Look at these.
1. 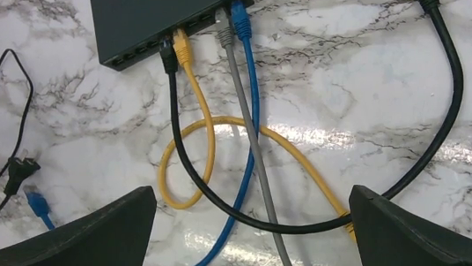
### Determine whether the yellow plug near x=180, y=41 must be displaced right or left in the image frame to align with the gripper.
Right.

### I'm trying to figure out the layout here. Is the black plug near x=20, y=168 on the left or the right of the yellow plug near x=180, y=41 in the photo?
Left.

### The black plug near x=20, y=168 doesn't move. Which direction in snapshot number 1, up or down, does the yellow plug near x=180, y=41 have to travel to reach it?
Down.

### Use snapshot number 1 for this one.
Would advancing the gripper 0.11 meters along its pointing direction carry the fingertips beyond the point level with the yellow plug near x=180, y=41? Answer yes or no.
No.

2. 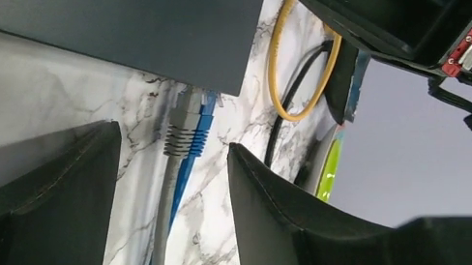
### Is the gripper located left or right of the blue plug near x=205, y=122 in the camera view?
Left.

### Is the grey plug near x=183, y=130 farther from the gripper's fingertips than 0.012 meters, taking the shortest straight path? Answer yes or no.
Yes.

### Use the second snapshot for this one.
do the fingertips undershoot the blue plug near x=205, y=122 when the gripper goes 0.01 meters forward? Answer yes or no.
Yes.

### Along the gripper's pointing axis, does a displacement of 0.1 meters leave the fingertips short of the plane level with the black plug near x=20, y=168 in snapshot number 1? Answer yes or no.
Yes.

